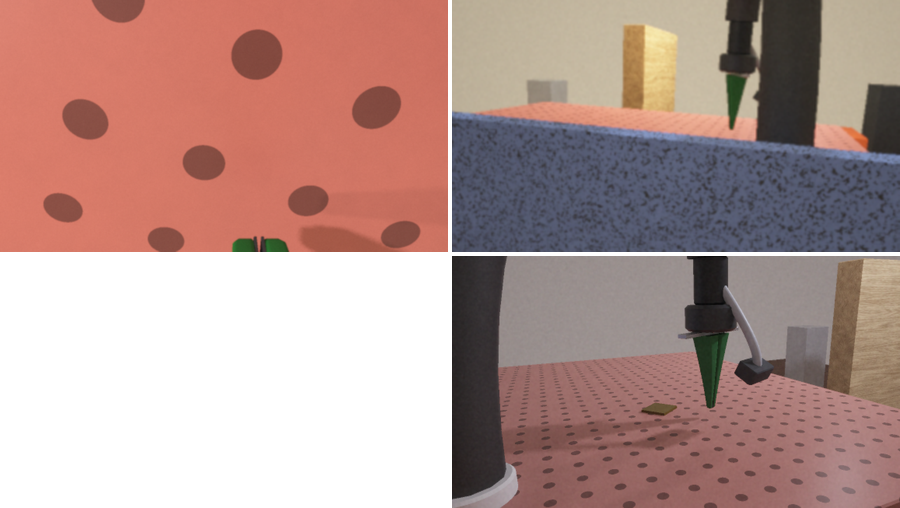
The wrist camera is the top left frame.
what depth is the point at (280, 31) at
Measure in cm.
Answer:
Approximately 7.6 centimetres.
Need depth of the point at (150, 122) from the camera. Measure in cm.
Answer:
Somewhere near 8.9 centimetres.
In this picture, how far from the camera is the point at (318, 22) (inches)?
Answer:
Around 2.9 inches.
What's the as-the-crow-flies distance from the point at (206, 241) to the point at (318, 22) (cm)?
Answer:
7.8 centimetres
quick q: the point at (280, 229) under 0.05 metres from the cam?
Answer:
no
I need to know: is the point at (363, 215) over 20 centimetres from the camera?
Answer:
no
